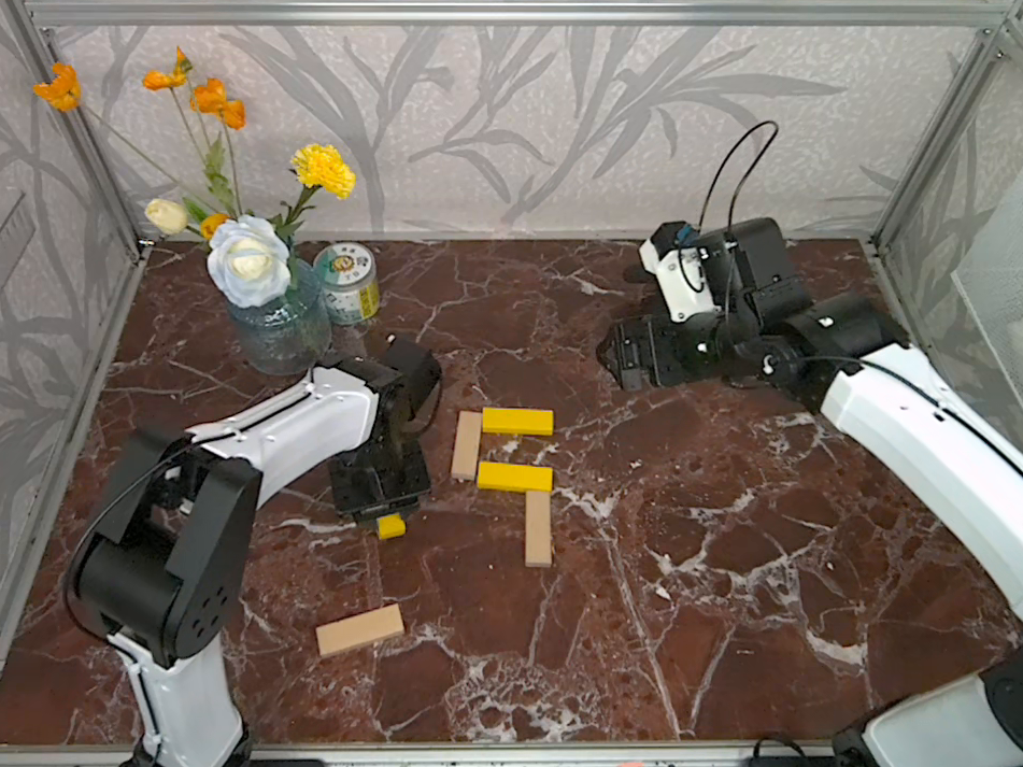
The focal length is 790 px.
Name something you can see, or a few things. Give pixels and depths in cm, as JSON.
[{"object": "artificial flower bouquet", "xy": [251, 264], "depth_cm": 75.6}, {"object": "blue glass vase", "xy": [271, 338], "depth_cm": 108.6}, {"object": "small printed tin can", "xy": [346, 273], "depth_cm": 107.6}]
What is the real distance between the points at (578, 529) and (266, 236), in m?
0.49
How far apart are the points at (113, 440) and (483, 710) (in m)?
0.57
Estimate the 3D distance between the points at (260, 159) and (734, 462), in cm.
78.0
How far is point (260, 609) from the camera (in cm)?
87.5
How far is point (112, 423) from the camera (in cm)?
103.0
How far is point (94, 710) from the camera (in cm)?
80.7
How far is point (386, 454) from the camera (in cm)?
77.1
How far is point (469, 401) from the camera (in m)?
1.05
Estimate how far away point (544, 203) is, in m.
1.23
